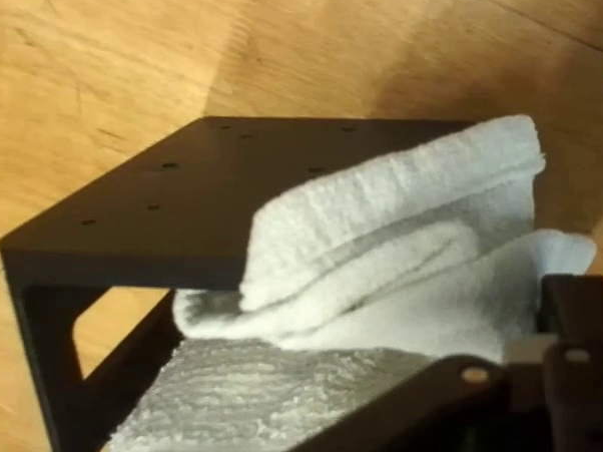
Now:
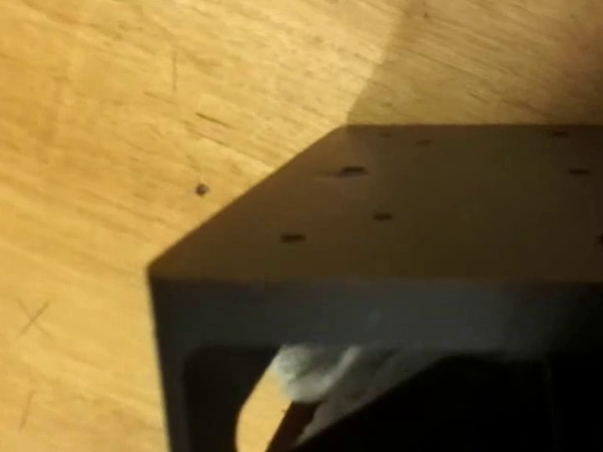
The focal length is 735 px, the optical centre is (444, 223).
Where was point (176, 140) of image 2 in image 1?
[85, 149]
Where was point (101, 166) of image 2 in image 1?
[31, 167]
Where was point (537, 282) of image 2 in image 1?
moved
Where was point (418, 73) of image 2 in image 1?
[257, 101]
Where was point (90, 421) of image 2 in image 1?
hidden
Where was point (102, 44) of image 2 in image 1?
[22, 78]
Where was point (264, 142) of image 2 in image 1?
hidden
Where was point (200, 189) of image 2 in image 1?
hidden
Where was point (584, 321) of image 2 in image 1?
on the gripper
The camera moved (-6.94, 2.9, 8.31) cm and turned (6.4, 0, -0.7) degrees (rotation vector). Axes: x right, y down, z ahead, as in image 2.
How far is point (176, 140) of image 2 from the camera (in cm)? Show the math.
Match in image 1: (85, 149)
Lens distortion: small
Without the rotation = (85, 149) rotated by (-6.4, 0, 0.7) degrees = (87, 227)
Disparity in x = 87 - 176 = -89 px
Pixels from centre = 87 - 444 = -357 px
Depth = (focal length * move right - pixels from centre * move ahead) / disparity = (735 * (-6.94) - (-357) * 8.31) / (-89) = (-5100.9 - (-2966.67)) / (-89) = -2134.23 / (-89) = 24.0 cm
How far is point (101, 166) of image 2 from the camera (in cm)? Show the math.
Match in image 1: (31, 167)
Lens distortion: small
Without the rotation = (31, 167) rotated by (-6.4, 0, 0.7) degrees = (32, 244)
Disparity in y = 244 - 166 = 78 px
Pixels from centre = 244 - 223 = 21 px
Depth = (focal length * move down - pixels from centre * move ahead) / disparity = (735 * 2.9 - 21 * 8.31) / 78 = (2131.5 - 174.51) / 78 = 1956.99 / 78 = 25.1 cm
